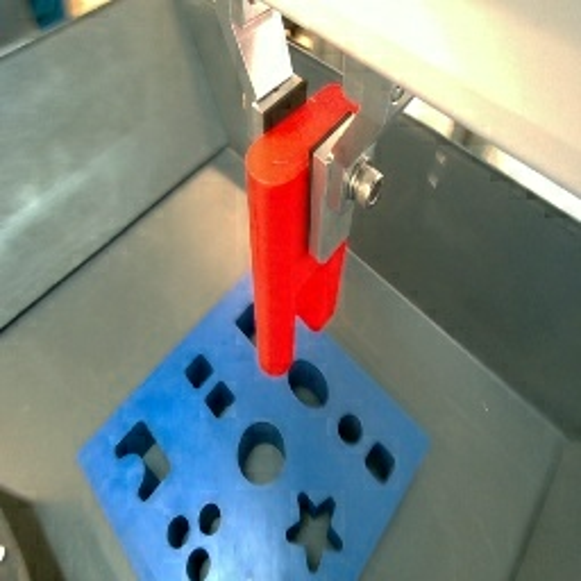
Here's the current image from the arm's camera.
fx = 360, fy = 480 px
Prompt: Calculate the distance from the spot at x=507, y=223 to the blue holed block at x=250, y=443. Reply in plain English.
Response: The straight-line distance between the spot at x=507, y=223 and the blue holed block at x=250, y=443 is 0.297 m.

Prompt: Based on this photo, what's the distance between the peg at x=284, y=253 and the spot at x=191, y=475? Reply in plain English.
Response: Measured point to point, the peg at x=284, y=253 and the spot at x=191, y=475 are 0.234 m apart.

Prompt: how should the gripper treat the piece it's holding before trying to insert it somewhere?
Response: keep a firm grip and line its prongs up with matching holes before pushing down gently.

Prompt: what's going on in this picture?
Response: a metal gripper is holding a red two-pronged piece over a blue board with shaped holes inside a grey metal bin.

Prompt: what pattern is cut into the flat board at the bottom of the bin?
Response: it has a mix of cut-out holes, including circles, squares, a star and a curved notched shape.

